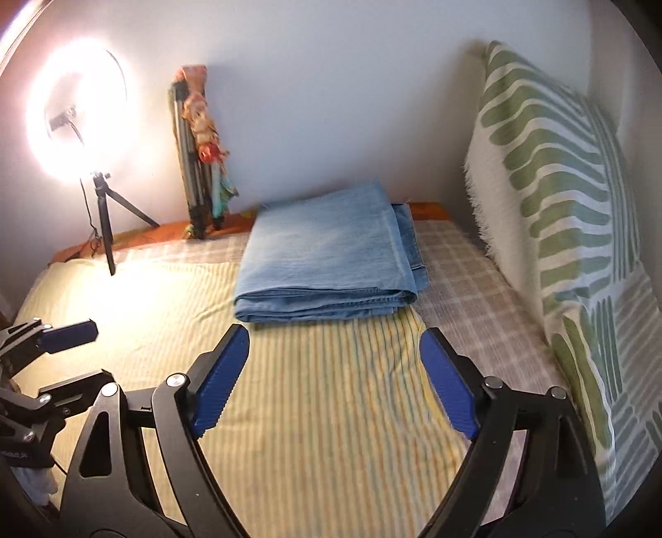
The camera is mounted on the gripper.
Q1. will need to grip the pants, how wide is it
[inches]
A1. 10.8 inches

Q2. Which is nearer to the camera, would you say: the striped sheet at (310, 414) or the pants?
A2. the striped sheet

Q3. Estimate how far the striped sheet lies from the checked cover at (464, 282) in the physical scene. [inches]
A3. 11.9 inches

